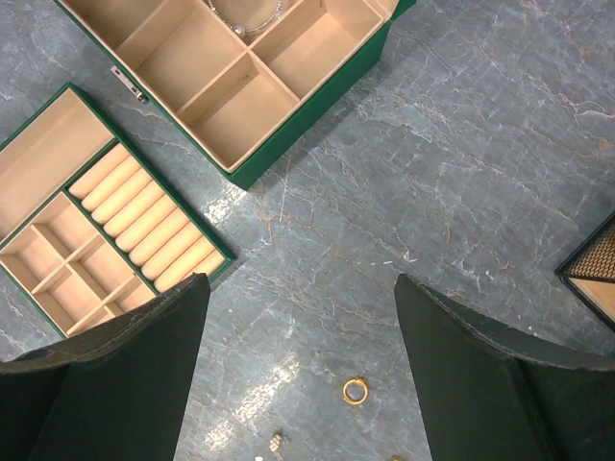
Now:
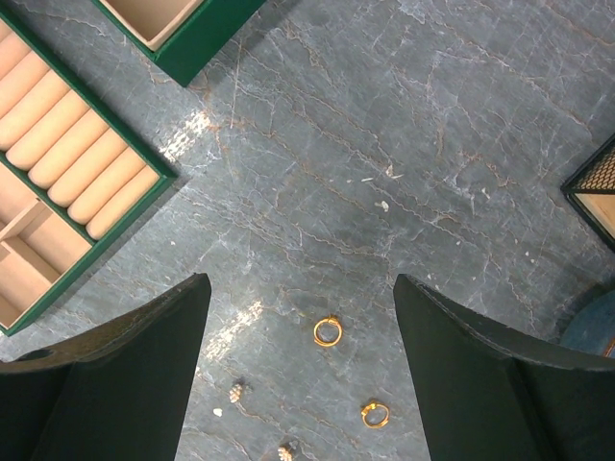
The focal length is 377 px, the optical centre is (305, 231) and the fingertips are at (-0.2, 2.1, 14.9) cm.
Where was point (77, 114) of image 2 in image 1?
[167, 211]
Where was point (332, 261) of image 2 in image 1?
[359, 330]
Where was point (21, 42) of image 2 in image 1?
[135, 162]
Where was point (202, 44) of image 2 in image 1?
[262, 163]
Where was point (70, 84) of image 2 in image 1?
[165, 190]
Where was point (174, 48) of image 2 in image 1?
[244, 170]
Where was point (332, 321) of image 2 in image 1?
[359, 382]
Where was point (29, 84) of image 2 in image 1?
[136, 191]
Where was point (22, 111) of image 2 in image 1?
[130, 210]
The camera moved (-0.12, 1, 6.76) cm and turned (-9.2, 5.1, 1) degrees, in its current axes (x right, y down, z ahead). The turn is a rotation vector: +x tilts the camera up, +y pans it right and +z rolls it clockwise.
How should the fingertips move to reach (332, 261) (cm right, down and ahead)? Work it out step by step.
In image 1: (359, 330)
Lens distortion: small
With the camera's turn undone = (359, 330) rotated by (9.2, -5.1, -1) degrees = (325, 266)
Parallax in x = 325 - 332 = -7 px, too small to triangulate
Depth ~ 27.9 cm
Right of the camera = (x - centre x) * depth / focal length = (332 - 305) * 27.9 / 377 = 2.0 cm
Down from the camera = (y - centre y) * depth / focal length = (261 - 231) * 27.9 / 377 = 2.2 cm
From the fingertips = (right, down, depth) - fingertips = (2.0, 2.2, 27.9) - (-0.2, 2.1, 14.9) = (2.2, 0.1, 13.0) cm
Between the fingers? no
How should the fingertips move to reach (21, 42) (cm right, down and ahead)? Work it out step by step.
In image 1: (135, 162)
Lens distortion: small
With the camera's turn undone = (135, 162) rotated by (9.2, -5.1, -1) degrees = (82, 96)
Parallax in x = 82 - 21 = 61 px
Pixels from centre = 82 - 305 = -223 px
Depth = (focal length * move right - pixels from centre * move ahead) / parallax = (377 * (-0.12) - (-223) * 6.76) / 61 = (-45.24 - (-1507.48)) / 61 = 1462.24 / 61 = 24.0 cm
Right of the camera ~ -18.3 cm
Down from the camera ~ -12.2 cm
From the fingertips = (right, down, depth) - fingertips = (-18.3, -12.2, 24.0) - (-0.2, 2.1, 14.9) = (-18.1, -14.3, 9.1) cm
Between the fingers? no
